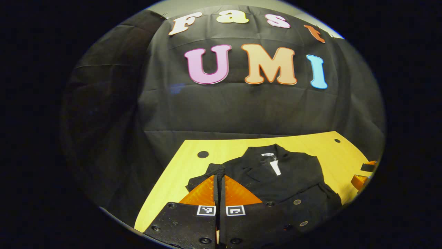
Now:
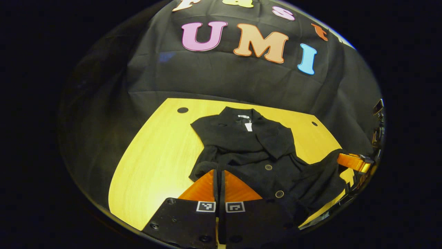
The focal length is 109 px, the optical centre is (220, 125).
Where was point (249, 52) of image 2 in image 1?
[261, 79]
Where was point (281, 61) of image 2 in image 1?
[294, 81]
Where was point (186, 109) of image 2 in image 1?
[206, 153]
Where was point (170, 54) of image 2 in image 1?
[180, 88]
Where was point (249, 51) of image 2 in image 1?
[260, 77]
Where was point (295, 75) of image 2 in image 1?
[310, 94]
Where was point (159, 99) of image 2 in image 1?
[176, 141]
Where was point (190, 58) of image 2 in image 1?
[201, 94]
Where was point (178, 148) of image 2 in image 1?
hidden
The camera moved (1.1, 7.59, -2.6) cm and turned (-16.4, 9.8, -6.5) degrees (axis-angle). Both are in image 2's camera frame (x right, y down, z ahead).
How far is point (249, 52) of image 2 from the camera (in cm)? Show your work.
Same point in image 1: (261, 79)
Lens distortion: too large to triangulate
Depth by eye: about 50.0 cm
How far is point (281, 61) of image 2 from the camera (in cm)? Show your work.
Same point in image 1: (294, 81)
Lens distortion: too large to triangulate
Depth by eye: about 50.2 cm
